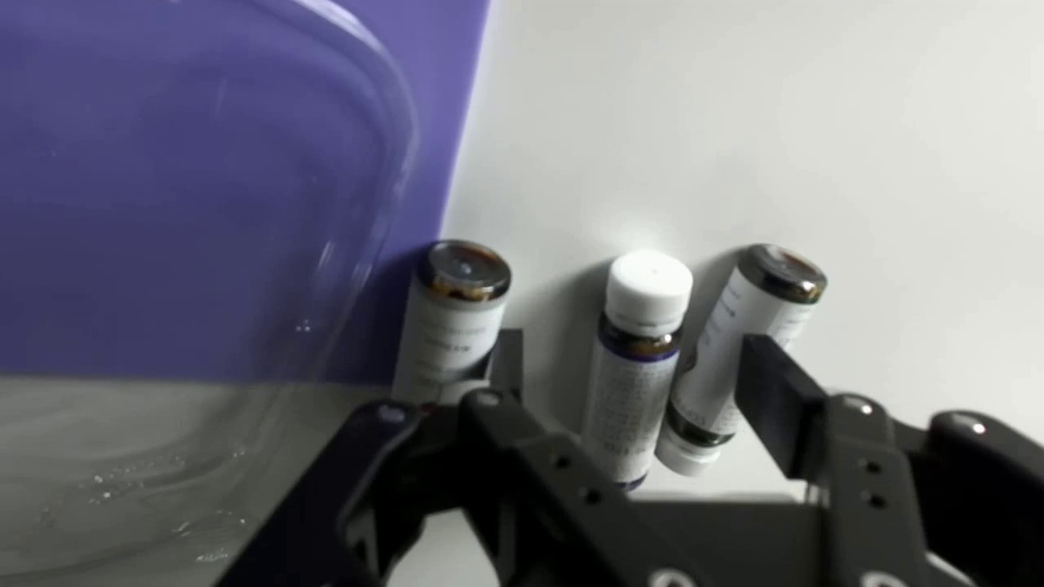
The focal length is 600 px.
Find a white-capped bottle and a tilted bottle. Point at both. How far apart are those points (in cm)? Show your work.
White-capped bottle: at (632, 399), depth ~ 17.2 cm
Tilted bottle: at (712, 372), depth ~ 18.4 cm
Offset in the image plane ~ 2.7 cm
Depth offset = 18.4 - 17.2 = 1.2 cm
Total distance = sqrt(offset in the image plane**2 + depth offset**2) = sqrt(2.7**2 + 1.2**2) = 3.0 cm
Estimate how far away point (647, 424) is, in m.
0.179
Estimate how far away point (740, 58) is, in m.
0.146
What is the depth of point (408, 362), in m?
0.154
